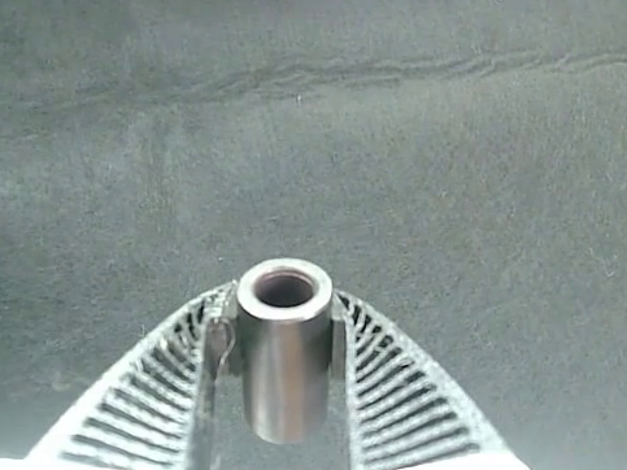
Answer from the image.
Input: Please tell me the depth of pixel (618, 408) as seen from the camera.
1. 12.4 inches
2. 22.6 inches
3. 40.9 inches
4. 74.2 inches
Output: 1. 12.4 inches
Input: Please tell me the depth of the sleeve seen at (284, 364) as seen from the camera.
1. 2.5 inches
2. 4.9 inches
3. 19.3 inches
4. 9.7 inches
Output: 2. 4.9 inches
Input: Please tell me the depth of pixel (421, 430) as seen from the camera.
1. 2.5 inches
2. 3.6 inches
Output: 2. 3.6 inches
Input: Please tell me the depth of pixel (268, 320) as seen from the camera.
1. 2.9 inches
2. 7.5 inches
3. 1.8 inches
4. 4.6 inches
Output: 4. 4.6 inches
Input: Please tell me the depth of pixel (103, 17) as seen from the camera.
1. 11.8 inches
2. 23.6 inches
Output: 1. 11.8 inches
Input: Please tell me the depth of pixel (566, 313) as seen from the camera.
1. 6.3 inches
2. 9.0 inches
3. 12.9 inches
4. 18.4 inches
Output: 3. 12.9 inches
Input: Measure the straight-line distance from the sleeve seen at (284, 364) to pixel (421, 430).
1. 1.6 inches
2. 2.7 inches
3. 0.9 inches
Output: 1. 1.6 inches
Input: If I'm looking through this camera, how far away is pixel (577, 456)?
1. 1.4 inches
2. 2.8 inches
3. 5.8 inches
4. 11.8 inches
Output: 4. 11.8 inches
